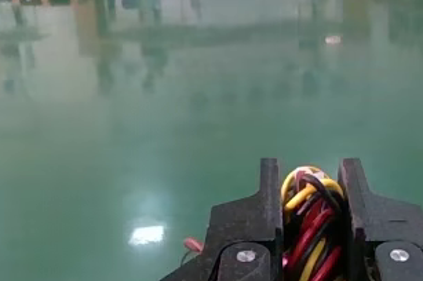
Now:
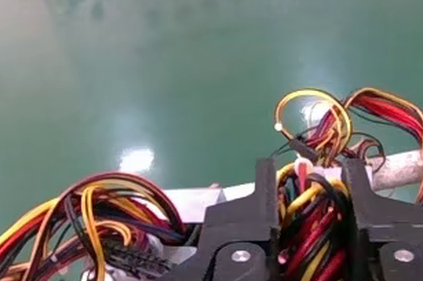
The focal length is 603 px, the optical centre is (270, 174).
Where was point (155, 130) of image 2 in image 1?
[171, 205]
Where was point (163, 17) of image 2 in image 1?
[209, 104]
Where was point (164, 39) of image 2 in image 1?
[205, 126]
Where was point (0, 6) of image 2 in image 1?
[62, 60]
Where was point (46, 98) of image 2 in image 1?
[82, 157]
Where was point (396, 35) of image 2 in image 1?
out of view
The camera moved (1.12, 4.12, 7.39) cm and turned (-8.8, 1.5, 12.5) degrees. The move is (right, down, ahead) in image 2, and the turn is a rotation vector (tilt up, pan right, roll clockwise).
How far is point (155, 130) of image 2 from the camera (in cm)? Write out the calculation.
In image 1: (171, 205)
Lens distortion: small
Without the rotation = (171, 205) rotated by (8.8, -1.5, -12.5) degrees = (154, 135)
Parallax in y = 135 - 130 = 5 px, too small to triangulate
Depth ~ 242.0 cm
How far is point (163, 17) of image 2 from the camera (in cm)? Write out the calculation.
In image 1: (209, 104)
Lens distortion: small
Without the rotation = (209, 104) rotated by (8.8, -1.5, -12.5) degrees = (167, 25)
Parallax in y = 25 - 17 = 8 px, too small to triangulate
Depth ~ 347.0 cm
